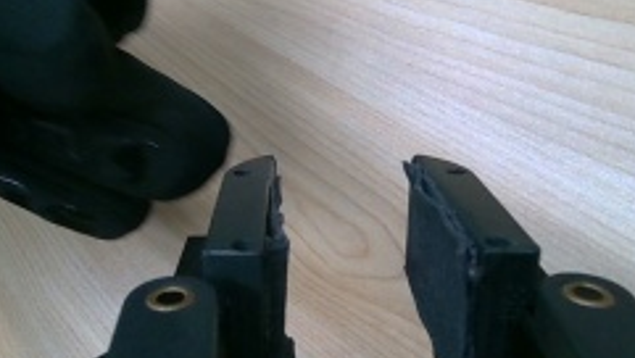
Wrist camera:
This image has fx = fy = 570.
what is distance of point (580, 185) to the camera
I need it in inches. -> 6.2 inches.
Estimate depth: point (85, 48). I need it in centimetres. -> 13.1 centimetres.
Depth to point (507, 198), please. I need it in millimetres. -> 163 millimetres.
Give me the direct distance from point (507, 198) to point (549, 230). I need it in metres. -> 0.014 metres.
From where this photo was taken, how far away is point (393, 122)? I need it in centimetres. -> 18.8 centimetres.
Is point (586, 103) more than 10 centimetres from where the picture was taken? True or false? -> True.
